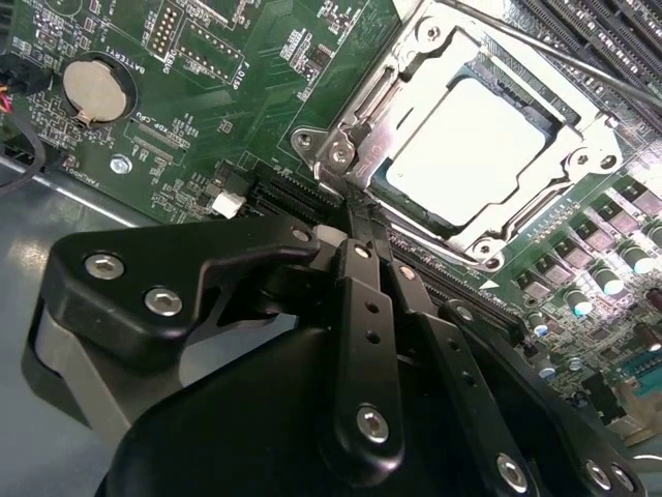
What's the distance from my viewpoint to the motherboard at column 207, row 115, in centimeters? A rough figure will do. around 14 cm
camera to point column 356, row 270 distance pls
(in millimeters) around 110 mm
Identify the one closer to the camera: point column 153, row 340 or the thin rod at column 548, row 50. point column 153, row 340
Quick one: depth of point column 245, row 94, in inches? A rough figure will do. around 5 in
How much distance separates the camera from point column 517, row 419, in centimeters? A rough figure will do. around 9 cm
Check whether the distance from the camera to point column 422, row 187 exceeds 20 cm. no
